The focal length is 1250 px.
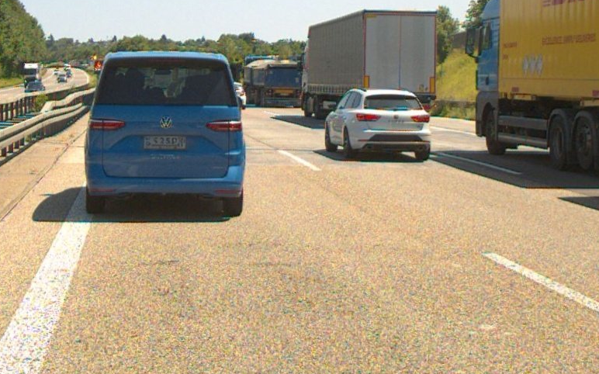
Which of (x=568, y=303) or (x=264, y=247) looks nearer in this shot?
(x=568, y=303)

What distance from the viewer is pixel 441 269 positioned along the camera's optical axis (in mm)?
10824

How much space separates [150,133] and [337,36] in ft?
118

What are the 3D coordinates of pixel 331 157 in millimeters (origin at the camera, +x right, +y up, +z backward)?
(648, 574, -25811)

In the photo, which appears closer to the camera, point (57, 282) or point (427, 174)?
point (57, 282)

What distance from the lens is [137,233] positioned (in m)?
13.0

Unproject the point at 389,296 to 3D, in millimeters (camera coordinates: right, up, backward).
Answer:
(647, -749, -9288)

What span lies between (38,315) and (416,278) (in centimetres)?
330

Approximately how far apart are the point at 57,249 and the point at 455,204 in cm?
683

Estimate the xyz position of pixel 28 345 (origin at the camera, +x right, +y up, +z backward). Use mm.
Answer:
(-1592, -890, -7344)

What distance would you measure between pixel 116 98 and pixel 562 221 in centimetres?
540

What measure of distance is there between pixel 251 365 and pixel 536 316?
2.49m

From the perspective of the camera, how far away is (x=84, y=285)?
9.55 meters

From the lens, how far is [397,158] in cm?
2605

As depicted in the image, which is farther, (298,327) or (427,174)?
(427,174)

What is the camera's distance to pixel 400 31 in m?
43.7

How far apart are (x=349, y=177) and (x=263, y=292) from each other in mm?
11588

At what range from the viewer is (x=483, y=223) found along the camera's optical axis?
1471 centimetres

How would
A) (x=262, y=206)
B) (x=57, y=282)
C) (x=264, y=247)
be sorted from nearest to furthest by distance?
(x=57, y=282), (x=264, y=247), (x=262, y=206)

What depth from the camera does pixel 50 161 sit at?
22324 millimetres

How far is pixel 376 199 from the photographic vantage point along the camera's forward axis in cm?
1733

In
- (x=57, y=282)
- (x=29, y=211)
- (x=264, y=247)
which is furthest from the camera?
(x=29, y=211)

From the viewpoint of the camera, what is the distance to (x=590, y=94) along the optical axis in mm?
23303
